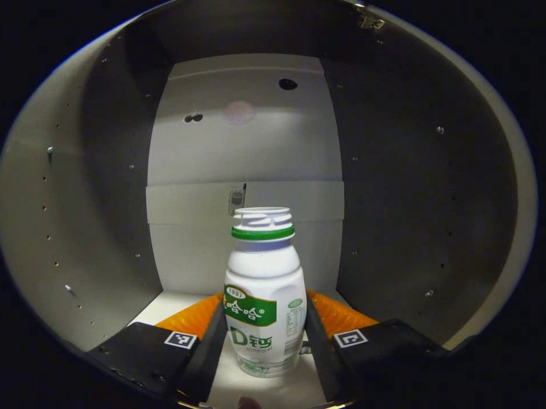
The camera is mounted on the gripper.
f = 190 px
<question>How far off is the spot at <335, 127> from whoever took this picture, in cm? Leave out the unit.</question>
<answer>31.7</answer>
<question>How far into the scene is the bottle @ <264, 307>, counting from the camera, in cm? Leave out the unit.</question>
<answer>8.8</answer>
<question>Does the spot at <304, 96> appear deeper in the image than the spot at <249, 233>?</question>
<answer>yes</answer>
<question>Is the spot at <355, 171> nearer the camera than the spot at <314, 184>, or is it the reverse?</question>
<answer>spot at <355, 171></answer>
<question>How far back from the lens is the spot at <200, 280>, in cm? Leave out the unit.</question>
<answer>30.2</answer>
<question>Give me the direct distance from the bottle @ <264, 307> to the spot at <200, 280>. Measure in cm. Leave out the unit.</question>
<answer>27.3</answer>
